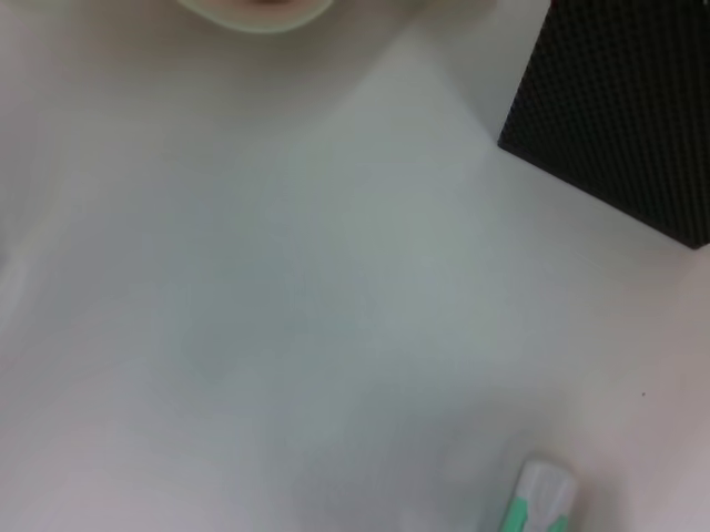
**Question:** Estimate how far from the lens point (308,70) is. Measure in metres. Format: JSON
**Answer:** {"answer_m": 0.233}

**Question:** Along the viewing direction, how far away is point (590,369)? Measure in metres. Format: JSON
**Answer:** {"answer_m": 0.208}

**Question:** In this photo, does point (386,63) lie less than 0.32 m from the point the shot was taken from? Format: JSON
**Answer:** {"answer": true}

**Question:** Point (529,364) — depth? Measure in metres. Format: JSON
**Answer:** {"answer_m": 0.209}

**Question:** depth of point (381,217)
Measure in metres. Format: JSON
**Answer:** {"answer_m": 0.221}

